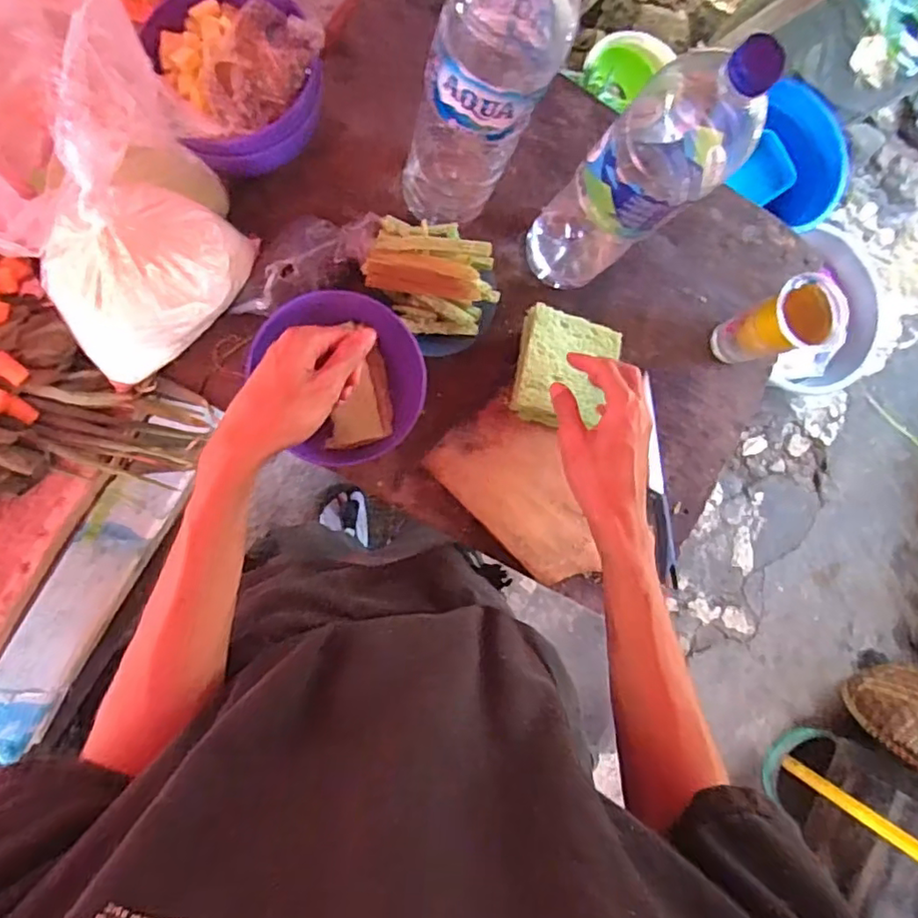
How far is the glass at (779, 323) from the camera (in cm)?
62.8
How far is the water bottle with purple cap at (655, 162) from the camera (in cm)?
50.2
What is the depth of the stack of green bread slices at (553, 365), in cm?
61.0
